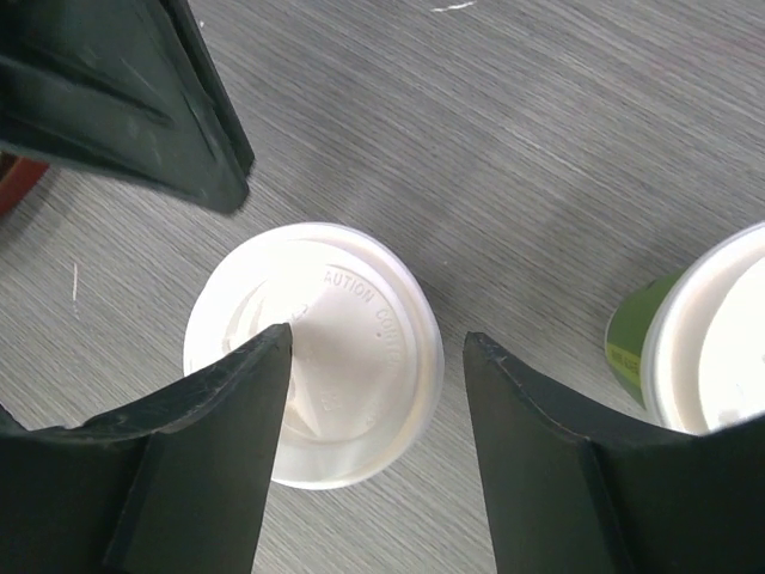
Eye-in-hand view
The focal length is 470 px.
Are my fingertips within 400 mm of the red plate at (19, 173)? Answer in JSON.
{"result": true}

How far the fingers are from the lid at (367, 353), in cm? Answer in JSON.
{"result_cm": 0.5}

